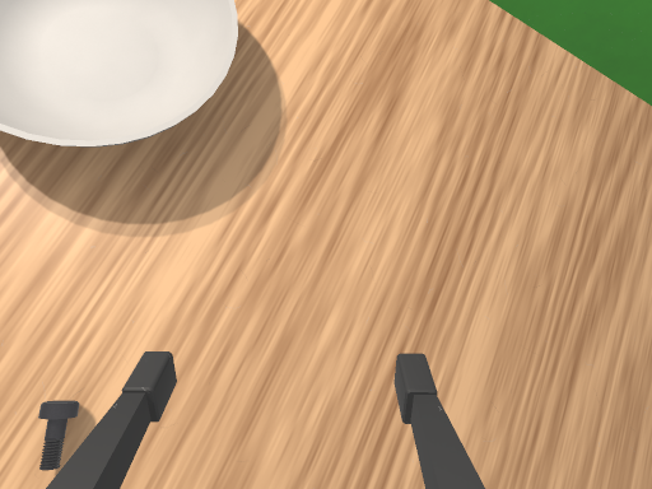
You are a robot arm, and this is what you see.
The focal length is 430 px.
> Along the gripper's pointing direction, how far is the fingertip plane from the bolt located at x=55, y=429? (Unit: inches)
1.7 inches
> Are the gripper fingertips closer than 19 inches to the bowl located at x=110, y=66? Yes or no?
Yes
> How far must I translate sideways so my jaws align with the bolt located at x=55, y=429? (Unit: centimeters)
Left 10.8 centimeters
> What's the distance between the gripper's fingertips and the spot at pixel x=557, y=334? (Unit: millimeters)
226 millimeters
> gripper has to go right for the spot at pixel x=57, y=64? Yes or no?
No
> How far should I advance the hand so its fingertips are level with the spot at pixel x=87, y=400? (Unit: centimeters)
6.1 centimeters
